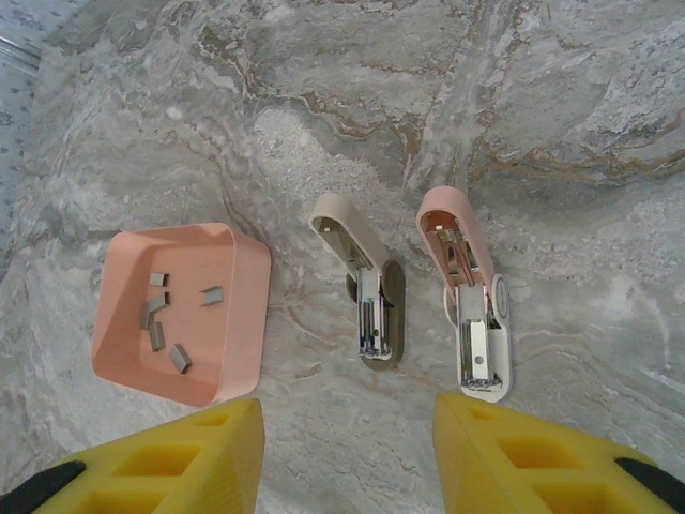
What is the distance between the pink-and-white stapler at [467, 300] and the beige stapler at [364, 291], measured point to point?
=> 0.062 metres
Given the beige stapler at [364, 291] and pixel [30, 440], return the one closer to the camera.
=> the beige stapler at [364, 291]
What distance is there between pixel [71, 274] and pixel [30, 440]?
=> 0.210 metres
